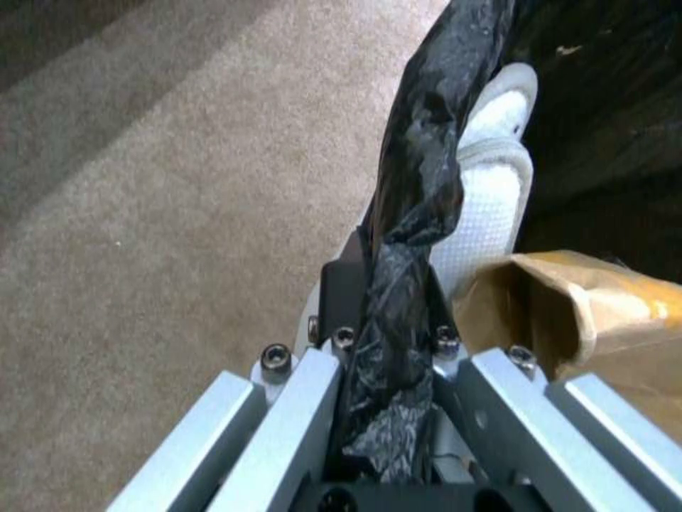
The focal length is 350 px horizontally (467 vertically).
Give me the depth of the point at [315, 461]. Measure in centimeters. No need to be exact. 8
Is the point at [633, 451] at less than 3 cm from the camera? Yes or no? no
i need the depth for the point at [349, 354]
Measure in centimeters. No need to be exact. 10
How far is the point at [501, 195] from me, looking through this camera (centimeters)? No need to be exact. 14
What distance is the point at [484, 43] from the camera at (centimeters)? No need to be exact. 11
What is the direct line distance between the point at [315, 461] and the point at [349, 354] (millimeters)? 24
